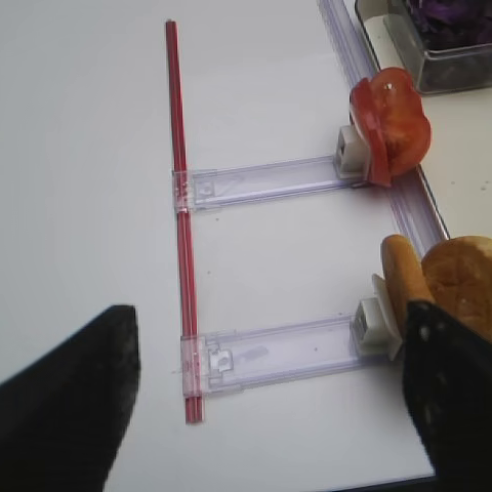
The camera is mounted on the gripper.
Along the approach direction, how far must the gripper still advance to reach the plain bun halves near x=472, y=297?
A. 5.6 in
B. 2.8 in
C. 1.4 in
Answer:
A.
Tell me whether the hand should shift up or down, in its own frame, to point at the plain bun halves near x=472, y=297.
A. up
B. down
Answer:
B.
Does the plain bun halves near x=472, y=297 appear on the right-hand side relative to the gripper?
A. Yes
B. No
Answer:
A.
